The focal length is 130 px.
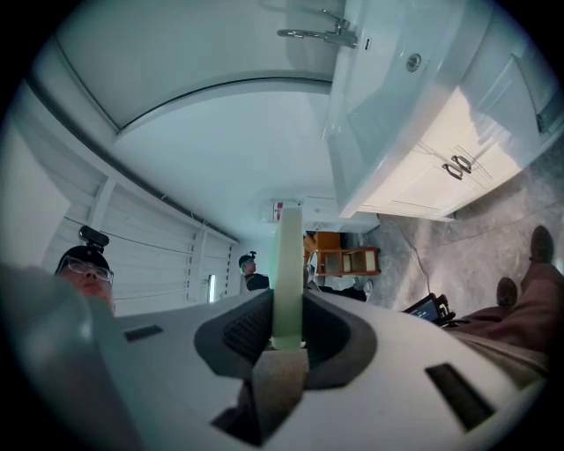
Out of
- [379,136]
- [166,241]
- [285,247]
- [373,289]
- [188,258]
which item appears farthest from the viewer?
[188,258]

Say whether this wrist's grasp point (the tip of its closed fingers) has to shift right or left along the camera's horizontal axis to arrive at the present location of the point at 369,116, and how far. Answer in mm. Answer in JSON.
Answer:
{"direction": "right", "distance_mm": 319}

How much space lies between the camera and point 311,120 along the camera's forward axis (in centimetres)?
59.7

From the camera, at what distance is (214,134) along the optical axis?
0.69m

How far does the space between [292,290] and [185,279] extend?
9.789 feet

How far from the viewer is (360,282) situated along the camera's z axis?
4.908 feet

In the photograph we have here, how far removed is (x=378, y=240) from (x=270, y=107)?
1.52 metres

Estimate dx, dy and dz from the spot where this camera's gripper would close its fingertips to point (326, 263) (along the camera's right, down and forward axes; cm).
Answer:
(51.9, 45.3, 147.8)

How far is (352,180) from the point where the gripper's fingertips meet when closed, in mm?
451

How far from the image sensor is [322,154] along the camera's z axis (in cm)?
82.9

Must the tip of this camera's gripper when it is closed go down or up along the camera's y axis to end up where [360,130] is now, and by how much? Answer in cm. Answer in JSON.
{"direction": "up", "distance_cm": 38.6}

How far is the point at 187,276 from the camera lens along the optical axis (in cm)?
218.0

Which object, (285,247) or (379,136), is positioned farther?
(379,136)

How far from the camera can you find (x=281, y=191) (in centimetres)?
133.8

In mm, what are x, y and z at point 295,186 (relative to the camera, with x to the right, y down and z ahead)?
(96, -352, 1230)

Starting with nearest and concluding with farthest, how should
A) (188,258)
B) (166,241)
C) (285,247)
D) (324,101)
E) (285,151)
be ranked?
(285,247), (324,101), (285,151), (166,241), (188,258)

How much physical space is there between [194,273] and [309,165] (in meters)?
2.81

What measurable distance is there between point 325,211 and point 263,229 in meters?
1.76

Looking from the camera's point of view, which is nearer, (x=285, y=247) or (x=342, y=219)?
(x=285, y=247)

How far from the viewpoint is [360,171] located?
362 mm

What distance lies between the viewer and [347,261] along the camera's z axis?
1760 mm

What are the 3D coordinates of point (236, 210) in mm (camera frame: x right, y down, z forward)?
(-729, -186, 1914)

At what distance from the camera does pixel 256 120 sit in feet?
2.00

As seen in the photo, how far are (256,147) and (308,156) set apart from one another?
1.174ft

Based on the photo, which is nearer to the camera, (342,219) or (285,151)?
(285,151)

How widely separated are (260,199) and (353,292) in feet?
5.06

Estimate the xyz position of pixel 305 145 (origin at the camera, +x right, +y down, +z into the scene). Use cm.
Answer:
(12.6, -49.4, 77.1)
